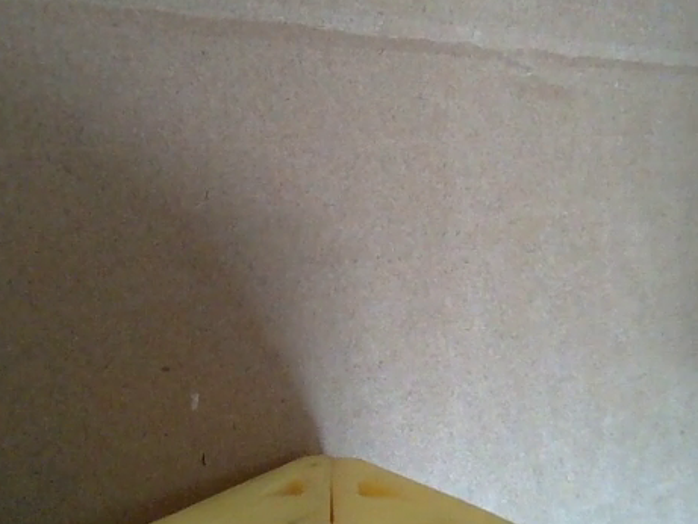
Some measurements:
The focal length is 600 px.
the point at (112, 293) z distance from camera	2.9 inches
the point at (6, 14) z distance from camera	2.6 inches
the point at (289, 338) z distance from camera	3.8 inches
the point at (432, 474) z distance from camera	4.9 inches
